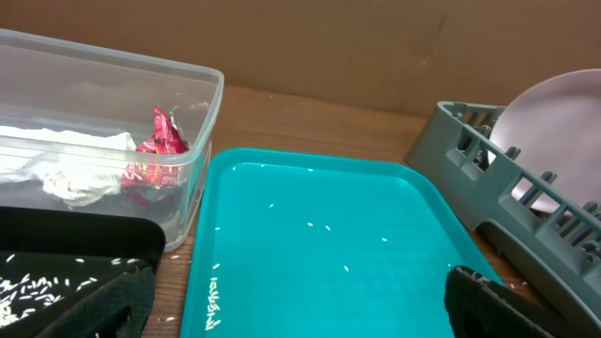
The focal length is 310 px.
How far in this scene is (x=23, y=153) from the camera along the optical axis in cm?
20.3

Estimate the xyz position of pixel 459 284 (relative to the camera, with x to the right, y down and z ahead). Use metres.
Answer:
(0.046, 0.033, 0.088)

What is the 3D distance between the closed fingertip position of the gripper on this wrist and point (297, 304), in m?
0.179

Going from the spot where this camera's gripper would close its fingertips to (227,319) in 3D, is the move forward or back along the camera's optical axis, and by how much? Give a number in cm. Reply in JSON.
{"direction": "forward", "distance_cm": 13.8}

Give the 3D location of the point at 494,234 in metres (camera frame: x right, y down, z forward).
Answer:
(0.234, 0.078, 0.366)

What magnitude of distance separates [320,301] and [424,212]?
205 millimetres

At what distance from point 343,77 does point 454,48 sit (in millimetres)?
220

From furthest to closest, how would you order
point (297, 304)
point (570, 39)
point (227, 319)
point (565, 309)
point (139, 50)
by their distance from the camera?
point (570, 39), point (139, 50), point (565, 309), point (297, 304), point (227, 319)

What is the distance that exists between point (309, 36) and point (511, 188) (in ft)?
1.319

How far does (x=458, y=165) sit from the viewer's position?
41.2 cm

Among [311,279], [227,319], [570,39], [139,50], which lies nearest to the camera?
[227,319]

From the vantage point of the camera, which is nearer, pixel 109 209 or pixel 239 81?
pixel 109 209

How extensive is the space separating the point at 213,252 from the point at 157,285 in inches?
2.10

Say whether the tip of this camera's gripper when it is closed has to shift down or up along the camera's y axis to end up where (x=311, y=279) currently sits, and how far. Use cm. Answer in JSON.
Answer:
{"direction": "down", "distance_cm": 6.6}

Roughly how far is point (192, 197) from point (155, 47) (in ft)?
1.300

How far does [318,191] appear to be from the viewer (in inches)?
15.06

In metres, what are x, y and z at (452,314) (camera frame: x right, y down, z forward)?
(0.046, 0.044, 0.092)

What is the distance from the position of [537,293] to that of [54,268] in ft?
1.519

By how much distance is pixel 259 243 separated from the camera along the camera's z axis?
298 mm

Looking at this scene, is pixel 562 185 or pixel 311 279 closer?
pixel 311 279

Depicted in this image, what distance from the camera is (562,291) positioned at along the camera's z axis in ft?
0.982

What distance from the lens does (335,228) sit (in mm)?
337

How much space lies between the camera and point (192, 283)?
242mm

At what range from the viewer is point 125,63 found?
0.337 meters

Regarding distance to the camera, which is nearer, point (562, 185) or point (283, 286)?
point (283, 286)

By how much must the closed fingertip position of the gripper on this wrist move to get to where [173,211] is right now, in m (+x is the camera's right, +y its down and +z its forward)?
(-0.104, 0.000, 0.153)

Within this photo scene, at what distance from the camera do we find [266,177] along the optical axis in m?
0.380
